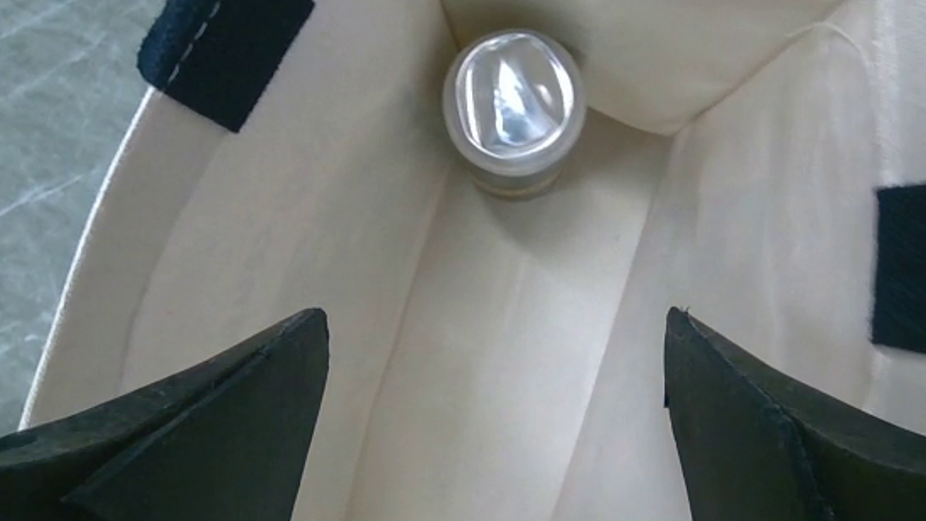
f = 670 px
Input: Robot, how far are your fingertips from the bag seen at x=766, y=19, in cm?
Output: That's about 12.9 centimetres.
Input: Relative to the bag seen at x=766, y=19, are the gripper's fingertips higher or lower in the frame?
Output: The gripper's fingertips are lower in the frame.
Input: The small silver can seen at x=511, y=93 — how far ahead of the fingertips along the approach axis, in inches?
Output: 4.8 inches or so.
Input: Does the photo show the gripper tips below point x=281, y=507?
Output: No.
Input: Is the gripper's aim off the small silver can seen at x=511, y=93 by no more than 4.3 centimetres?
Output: yes
